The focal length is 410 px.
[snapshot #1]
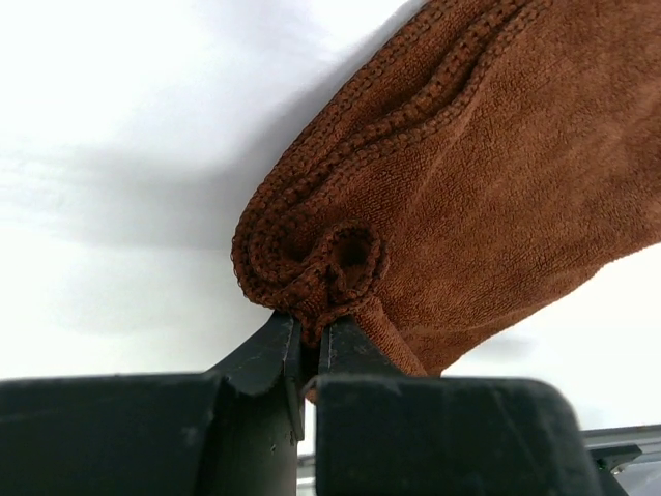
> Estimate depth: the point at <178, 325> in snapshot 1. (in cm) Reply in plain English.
From where the picture was taken, the point at <178, 325> in snapshot 1 is about 17.3 centimetres away.
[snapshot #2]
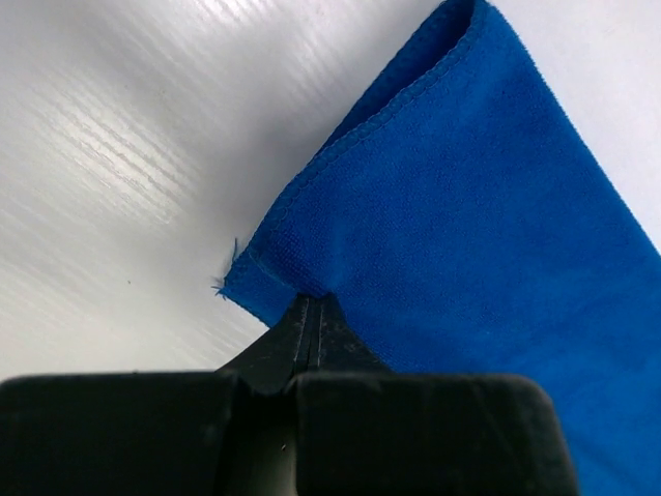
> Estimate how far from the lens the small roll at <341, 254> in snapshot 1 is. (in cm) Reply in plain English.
The range from the camera to the small roll at <341, 254> in snapshot 1 is 13.1 centimetres.
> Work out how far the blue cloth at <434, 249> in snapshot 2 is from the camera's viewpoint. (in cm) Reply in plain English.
The range from the camera to the blue cloth at <434, 249> in snapshot 2 is 16.8 centimetres.
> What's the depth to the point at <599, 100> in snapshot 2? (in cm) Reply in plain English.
Looking through the camera, the point at <599, 100> in snapshot 2 is about 16.1 centimetres away.
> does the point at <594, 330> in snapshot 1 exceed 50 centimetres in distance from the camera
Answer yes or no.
no
